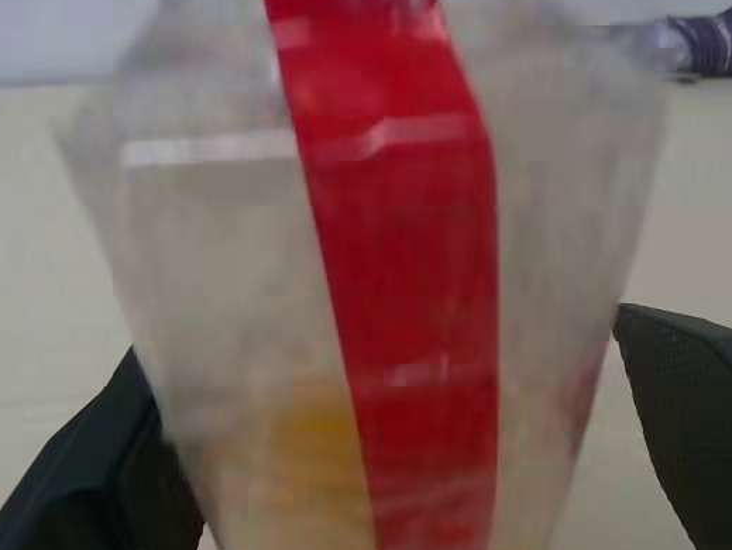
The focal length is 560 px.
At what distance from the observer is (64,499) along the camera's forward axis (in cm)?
5.8

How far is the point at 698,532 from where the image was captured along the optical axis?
7.3 cm

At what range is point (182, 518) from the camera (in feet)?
0.236

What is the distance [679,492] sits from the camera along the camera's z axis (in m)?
0.077

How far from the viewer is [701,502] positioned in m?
0.072
